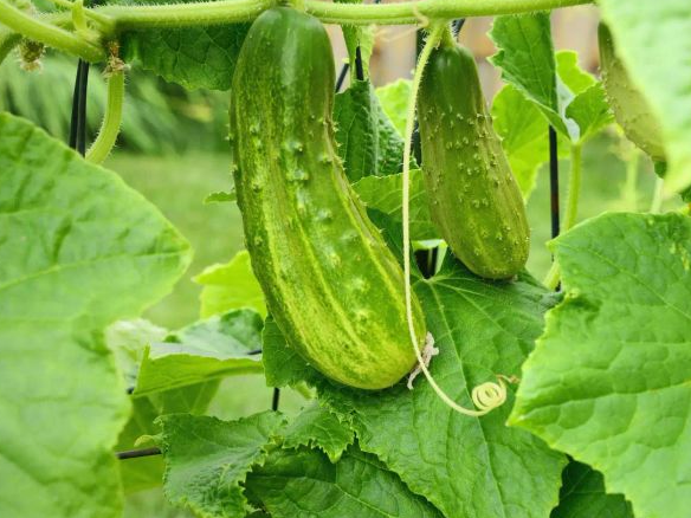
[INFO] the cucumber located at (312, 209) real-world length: 12cm
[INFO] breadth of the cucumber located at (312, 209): 4cm
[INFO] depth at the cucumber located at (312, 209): 48cm
